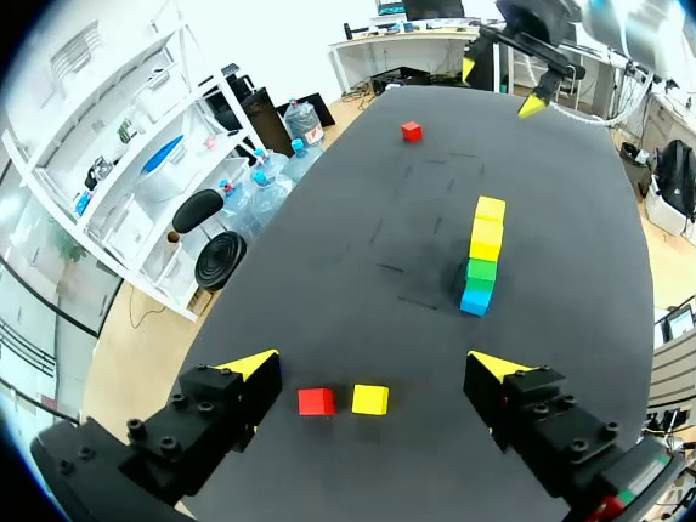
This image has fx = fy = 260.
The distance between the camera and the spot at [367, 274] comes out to 13.5 inches.
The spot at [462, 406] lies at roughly 8.6 inches from the camera.
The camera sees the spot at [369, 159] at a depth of 19.0 inches.
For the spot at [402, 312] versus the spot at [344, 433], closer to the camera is the spot at [344, 433].
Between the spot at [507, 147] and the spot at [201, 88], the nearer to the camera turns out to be the spot at [507, 147].
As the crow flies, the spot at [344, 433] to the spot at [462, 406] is 5.3 inches.
